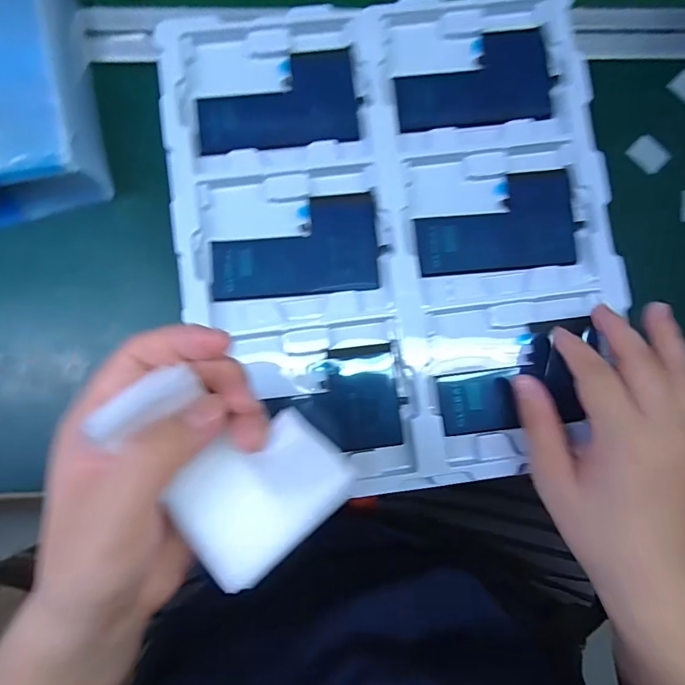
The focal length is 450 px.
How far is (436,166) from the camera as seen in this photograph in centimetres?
30.1

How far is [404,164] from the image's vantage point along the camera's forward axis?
0.980 ft

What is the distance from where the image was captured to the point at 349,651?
0.227 m

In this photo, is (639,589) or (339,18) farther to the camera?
(339,18)

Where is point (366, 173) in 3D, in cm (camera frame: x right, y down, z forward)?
(1.6, -11.1, 29.8)

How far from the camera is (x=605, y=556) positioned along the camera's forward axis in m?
0.231

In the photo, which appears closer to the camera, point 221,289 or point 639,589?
point 639,589

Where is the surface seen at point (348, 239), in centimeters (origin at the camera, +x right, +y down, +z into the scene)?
(0.4, -6.8, 29.7)

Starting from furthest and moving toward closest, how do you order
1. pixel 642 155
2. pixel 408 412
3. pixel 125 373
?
pixel 642 155 > pixel 408 412 > pixel 125 373

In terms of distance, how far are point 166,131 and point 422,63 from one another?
0.178 m

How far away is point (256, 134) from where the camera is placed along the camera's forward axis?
30.1cm

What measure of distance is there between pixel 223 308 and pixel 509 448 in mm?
202

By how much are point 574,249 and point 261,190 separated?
8.39 inches

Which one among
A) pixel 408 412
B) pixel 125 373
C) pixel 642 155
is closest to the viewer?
pixel 125 373

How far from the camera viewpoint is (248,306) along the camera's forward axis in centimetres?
29.0

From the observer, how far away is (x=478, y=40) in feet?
1.022

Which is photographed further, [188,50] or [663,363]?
[188,50]

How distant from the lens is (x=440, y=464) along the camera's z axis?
278mm

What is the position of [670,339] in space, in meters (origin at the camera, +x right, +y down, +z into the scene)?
(0.185, -0.002, 0.254)

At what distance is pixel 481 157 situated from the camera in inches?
11.91

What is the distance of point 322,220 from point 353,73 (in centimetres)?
10.5

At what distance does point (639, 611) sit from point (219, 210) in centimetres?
32.5

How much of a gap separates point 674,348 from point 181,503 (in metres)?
0.266
